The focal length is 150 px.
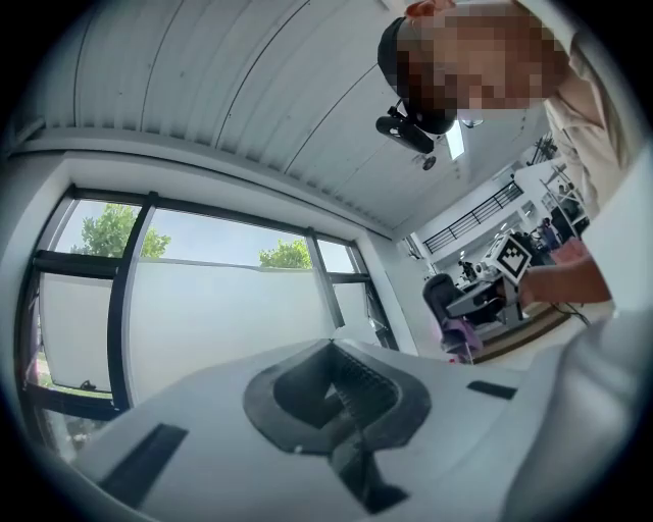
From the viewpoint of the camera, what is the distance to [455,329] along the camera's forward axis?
0.753 ft

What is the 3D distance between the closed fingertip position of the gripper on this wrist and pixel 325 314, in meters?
1.524

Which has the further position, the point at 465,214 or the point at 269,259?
the point at 465,214

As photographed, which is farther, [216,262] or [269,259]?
[269,259]

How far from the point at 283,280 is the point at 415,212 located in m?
2.921

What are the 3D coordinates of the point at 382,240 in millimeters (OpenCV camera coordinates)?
(1026, -396, 2819)

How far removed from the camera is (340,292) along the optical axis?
184.6 cm

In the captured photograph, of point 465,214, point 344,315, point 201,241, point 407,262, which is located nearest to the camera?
point 201,241

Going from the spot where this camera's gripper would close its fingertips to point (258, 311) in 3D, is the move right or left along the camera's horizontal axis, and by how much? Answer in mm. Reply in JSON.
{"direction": "left", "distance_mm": 558}

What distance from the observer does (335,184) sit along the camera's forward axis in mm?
1816

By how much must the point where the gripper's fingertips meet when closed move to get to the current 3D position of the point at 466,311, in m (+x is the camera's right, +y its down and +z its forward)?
(0.239, 0.037, 0.102)

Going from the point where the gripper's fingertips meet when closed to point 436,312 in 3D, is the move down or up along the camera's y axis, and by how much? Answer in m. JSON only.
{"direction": "down", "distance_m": 0.047}

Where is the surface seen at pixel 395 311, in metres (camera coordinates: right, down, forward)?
(0.926, 0.700, 1.965)

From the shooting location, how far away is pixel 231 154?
3.572 ft

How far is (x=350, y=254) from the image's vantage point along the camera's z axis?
255.2 cm

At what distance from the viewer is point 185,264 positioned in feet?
2.912

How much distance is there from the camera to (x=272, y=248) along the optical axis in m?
1.560

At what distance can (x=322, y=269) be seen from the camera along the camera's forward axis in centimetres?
170.8

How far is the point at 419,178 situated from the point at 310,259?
211.3 centimetres

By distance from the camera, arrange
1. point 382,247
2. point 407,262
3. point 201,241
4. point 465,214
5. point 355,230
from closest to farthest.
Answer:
point 201,241
point 407,262
point 355,230
point 382,247
point 465,214

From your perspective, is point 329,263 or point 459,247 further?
point 459,247

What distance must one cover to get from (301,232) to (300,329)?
1139mm

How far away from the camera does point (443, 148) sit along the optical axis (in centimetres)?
158.1

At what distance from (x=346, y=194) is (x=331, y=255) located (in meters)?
0.896

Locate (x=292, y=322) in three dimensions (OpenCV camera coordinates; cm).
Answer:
(-31.2, 54.1, 126.8)

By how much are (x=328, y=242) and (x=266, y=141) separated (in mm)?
1538

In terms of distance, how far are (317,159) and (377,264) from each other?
161.5cm
